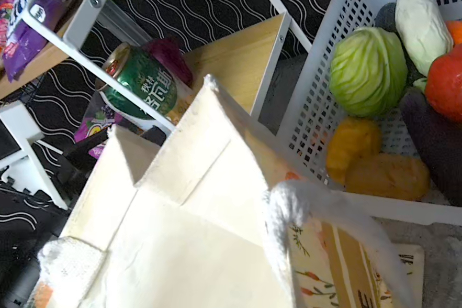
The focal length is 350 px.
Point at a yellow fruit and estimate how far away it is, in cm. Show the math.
Pixel: (353, 143)
Edges: (326, 167), (375, 123)
Size in pixels = √((375 - 326)² + (167 - 123)²) = 66 px
True size ≈ 7.7 cm
Depth = focal length × true size / size in pixels = 350 × 7.7 / 66 = 40.8 cm
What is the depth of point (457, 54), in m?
0.34
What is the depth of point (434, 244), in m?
0.37
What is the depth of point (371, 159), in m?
0.38
